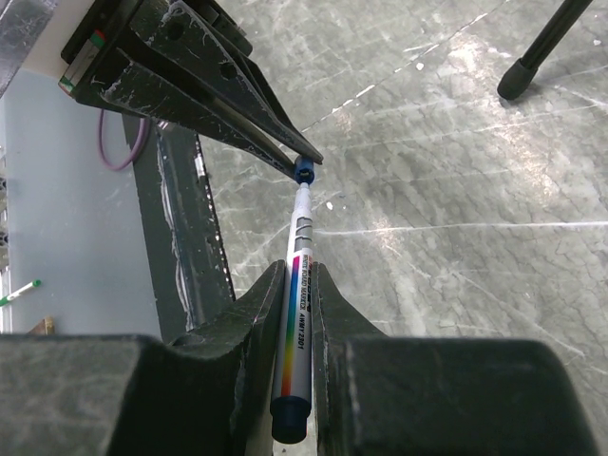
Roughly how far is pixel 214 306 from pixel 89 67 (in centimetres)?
29.0

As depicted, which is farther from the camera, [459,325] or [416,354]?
[459,325]

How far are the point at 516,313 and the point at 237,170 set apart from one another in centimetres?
29.7

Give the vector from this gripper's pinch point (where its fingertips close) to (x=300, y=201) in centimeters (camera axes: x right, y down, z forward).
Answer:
(0.0, -3.0, 2.8)

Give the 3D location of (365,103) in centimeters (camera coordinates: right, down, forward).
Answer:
(4.9, -11.2, 33.9)

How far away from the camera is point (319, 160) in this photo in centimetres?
23.1

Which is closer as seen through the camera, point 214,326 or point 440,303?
point 214,326

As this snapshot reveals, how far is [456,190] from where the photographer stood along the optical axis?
0.287 metres

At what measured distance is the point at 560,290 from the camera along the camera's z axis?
0.800 feet

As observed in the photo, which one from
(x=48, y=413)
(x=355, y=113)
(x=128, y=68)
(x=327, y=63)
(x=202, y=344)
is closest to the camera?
(x=48, y=413)

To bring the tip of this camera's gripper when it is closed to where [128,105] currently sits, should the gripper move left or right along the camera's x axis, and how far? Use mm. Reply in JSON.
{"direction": "left", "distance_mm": 75}

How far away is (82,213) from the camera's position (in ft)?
1.848

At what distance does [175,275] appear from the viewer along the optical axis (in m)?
0.434

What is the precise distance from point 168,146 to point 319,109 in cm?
22.2

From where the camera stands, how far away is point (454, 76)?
300 mm

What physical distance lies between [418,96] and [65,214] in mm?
566

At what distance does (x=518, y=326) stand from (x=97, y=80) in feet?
0.926

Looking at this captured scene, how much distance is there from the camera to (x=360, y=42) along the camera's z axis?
1.152 ft

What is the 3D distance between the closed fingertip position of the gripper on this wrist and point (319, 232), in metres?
0.197

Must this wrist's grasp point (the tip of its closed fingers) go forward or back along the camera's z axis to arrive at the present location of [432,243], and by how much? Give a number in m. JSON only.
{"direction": "forward", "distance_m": 0.142}

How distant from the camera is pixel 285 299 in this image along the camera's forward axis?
125 millimetres

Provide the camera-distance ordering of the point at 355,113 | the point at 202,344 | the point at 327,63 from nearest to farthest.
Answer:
the point at 202,344 → the point at 355,113 → the point at 327,63

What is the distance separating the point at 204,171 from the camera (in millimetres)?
437

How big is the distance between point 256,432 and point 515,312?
0.762 feet

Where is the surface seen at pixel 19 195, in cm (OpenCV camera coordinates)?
(-54.6, -5.8, 69.1)

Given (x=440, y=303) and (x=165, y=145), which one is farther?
(x=165, y=145)

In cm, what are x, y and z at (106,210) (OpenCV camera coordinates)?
(-29.1, -2.2, 52.8)
